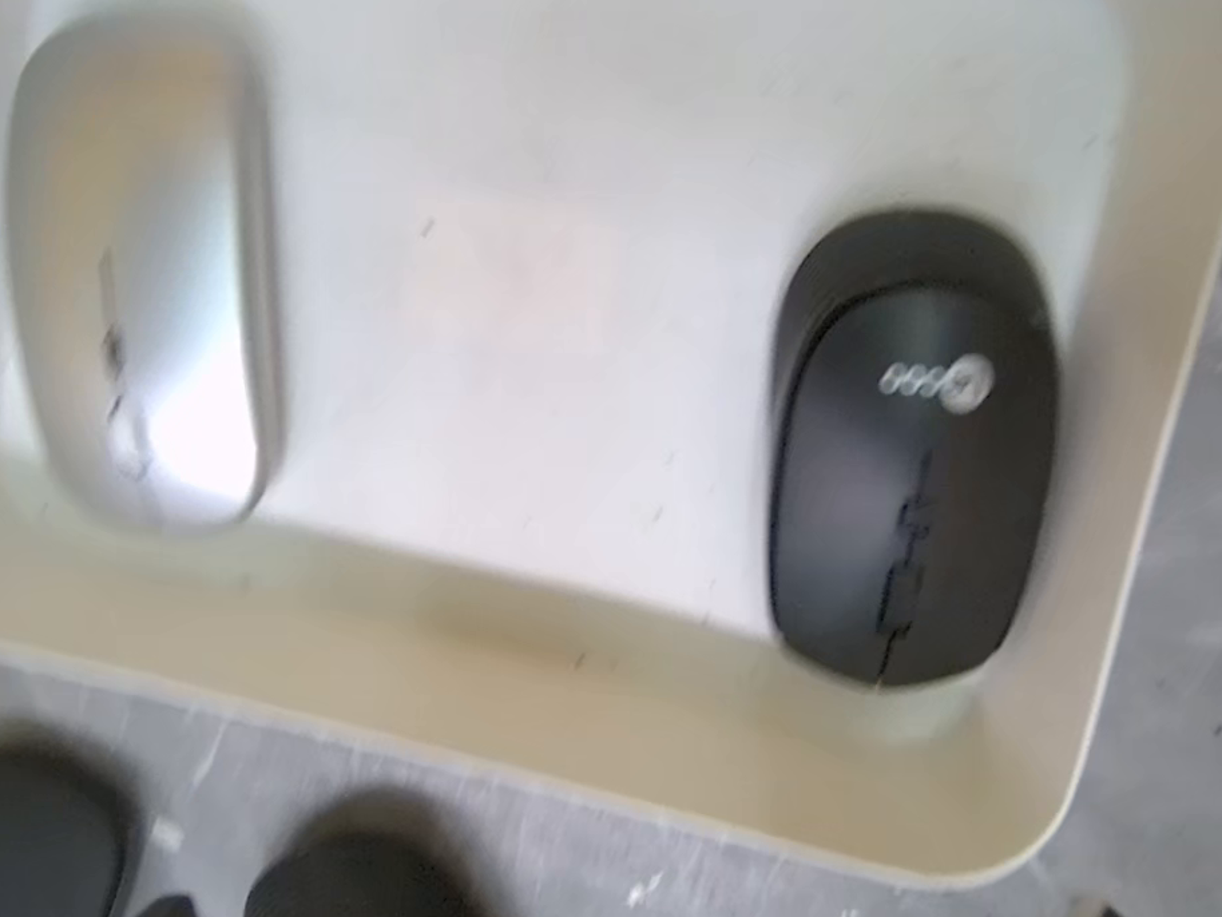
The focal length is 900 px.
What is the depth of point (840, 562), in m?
0.194
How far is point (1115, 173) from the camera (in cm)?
20.1
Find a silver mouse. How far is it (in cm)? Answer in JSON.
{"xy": [137, 135], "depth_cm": 20.3}
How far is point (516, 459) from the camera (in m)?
0.222
